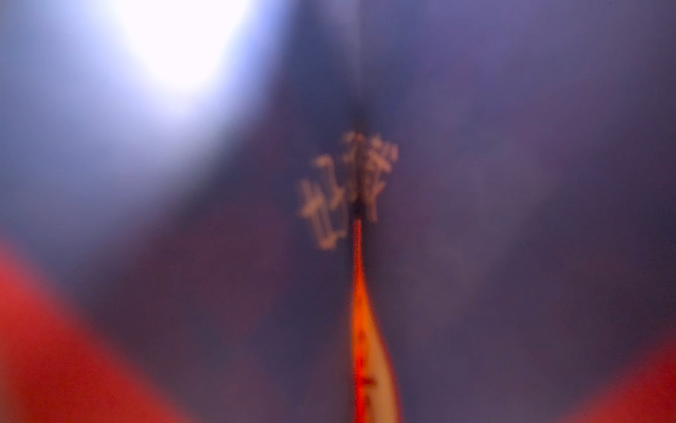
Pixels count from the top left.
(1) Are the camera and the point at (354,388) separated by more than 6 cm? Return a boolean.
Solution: True
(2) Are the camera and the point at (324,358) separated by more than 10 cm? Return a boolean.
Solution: False
